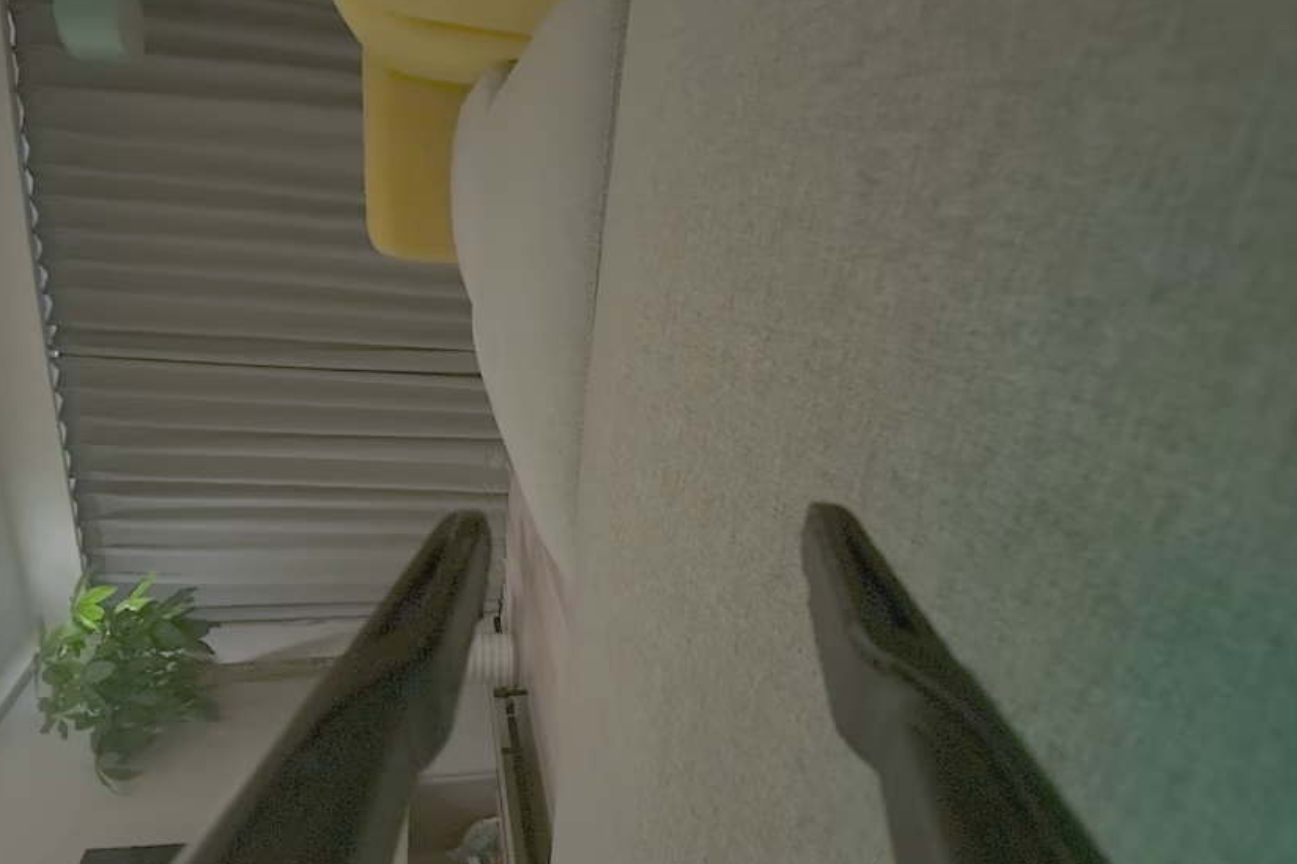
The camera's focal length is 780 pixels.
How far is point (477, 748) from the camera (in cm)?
287.2
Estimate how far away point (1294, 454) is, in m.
0.083
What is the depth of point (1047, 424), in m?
0.112
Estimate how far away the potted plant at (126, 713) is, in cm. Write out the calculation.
Physical size ≈ 69.9 cm
Endpoints: (120, 598), (130, 777)
Apparent size = √((130 - 120)² + (777 - 598)²) = 179 px
Distance from the camera = focal length × physical size / apparent size = 780 × 69.9 / 179 = 304.6 cm
